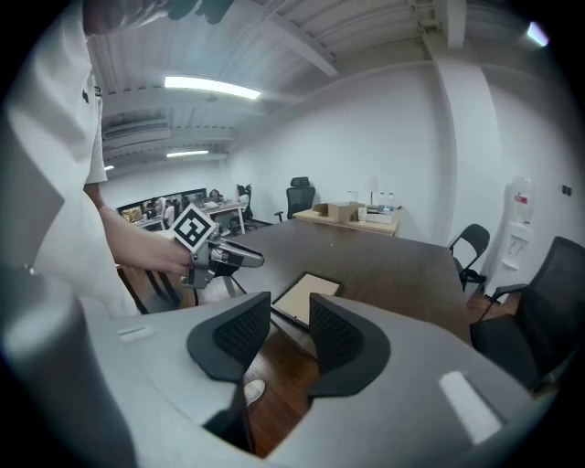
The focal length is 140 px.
From the lens, point (324, 175) is about 1.81 m away.
For point (182, 186) versus point (172, 243), the deeper object is point (182, 186).
Of point (227, 152) and point (309, 151), the one farther from the camera is point (227, 152).
Between point (381, 273) and point (227, 152), the distance is 4.37 m.
